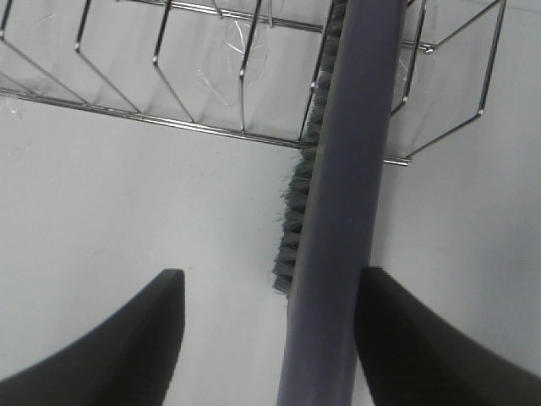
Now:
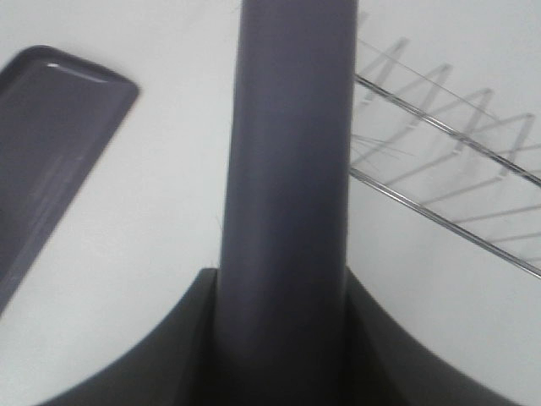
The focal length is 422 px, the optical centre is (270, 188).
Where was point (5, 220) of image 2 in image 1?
out of view
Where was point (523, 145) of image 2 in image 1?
out of view
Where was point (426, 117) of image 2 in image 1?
out of view
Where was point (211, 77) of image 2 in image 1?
out of view
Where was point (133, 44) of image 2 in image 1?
out of view
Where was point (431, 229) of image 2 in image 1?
[223, 142]
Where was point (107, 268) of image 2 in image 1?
out of view
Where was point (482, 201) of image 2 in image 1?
[285, 84]
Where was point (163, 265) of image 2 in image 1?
out of view
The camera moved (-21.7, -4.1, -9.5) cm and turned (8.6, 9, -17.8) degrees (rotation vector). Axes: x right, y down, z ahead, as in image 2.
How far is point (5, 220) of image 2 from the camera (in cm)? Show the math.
Same point in image 1: out of view, so can't triangulate
Depth ≈ 31.5 cm
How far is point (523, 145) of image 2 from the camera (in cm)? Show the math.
Same point in image 1: out of view, so can't triangulate
Depth ≈ 41.3 cm
